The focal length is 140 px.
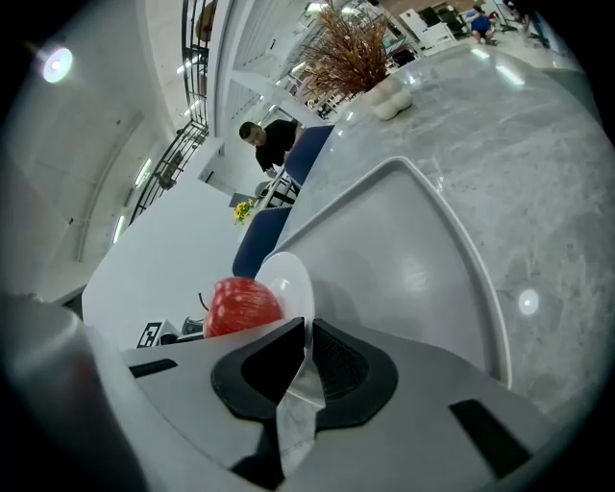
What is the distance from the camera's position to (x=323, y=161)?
43.9 centimetres

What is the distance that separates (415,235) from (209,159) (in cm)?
469.5

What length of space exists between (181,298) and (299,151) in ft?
10.04

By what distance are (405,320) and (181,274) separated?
312.8 centimetres

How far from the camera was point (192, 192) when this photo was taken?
2.15 m

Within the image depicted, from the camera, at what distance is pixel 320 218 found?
0.839ft

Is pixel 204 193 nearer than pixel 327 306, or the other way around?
pixel 327 306

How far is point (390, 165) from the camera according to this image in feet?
0.53

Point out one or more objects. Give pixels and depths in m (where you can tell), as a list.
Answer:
- tray [413, 249]: 0.119 m
- apple [239, 306]
- plate [287, 280]

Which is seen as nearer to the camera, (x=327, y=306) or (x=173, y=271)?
(x=327, y=306)

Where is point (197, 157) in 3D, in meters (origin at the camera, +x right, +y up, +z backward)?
(-2.926, 2.424, -2.903)

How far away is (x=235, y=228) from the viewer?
2.61 meters

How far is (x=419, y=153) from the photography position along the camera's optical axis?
157mm

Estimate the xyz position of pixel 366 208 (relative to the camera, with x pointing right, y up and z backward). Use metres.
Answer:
(0.080, 0.056, -0.187)

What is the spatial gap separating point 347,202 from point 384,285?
0.467 ft

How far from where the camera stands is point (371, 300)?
0.444ft

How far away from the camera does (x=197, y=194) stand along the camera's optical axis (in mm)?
2204

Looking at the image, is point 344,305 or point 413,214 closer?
point 413,214
